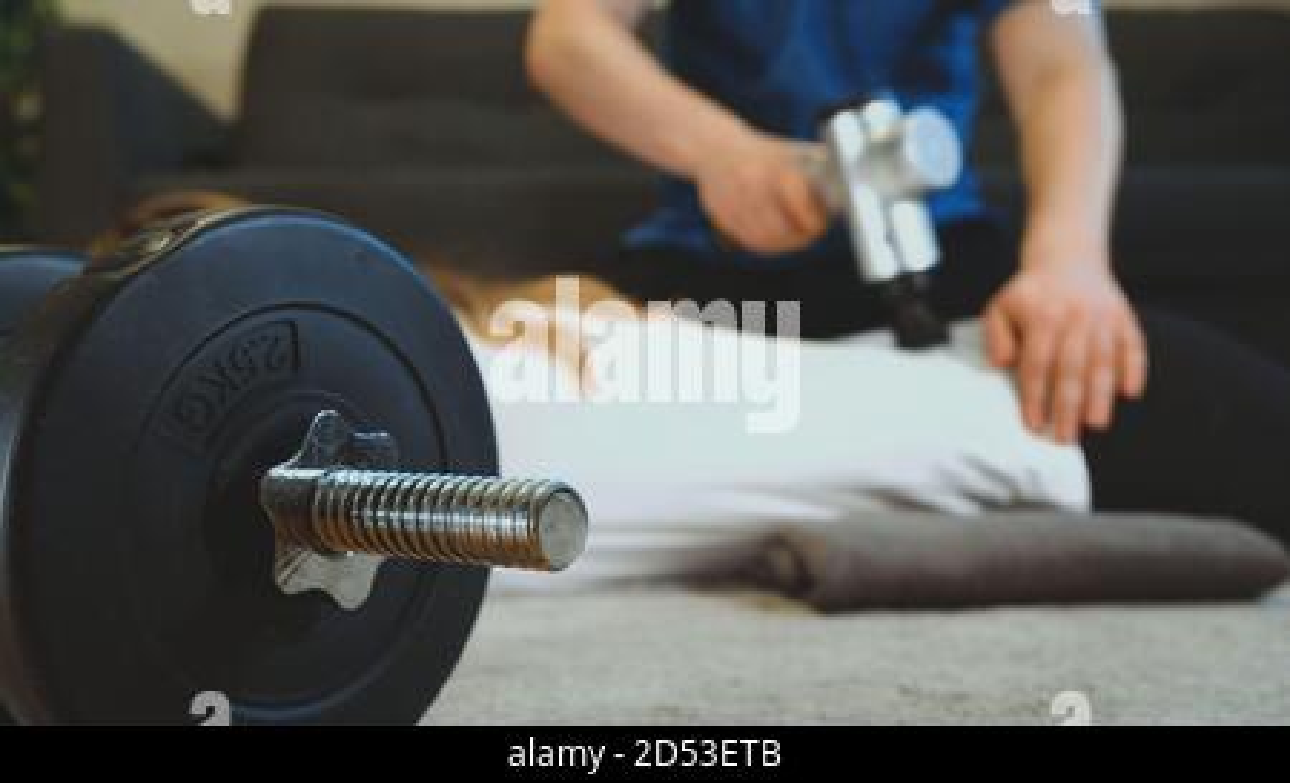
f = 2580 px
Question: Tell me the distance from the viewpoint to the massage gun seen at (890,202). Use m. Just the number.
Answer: 2.371

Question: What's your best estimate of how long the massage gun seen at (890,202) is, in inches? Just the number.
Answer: 9.1

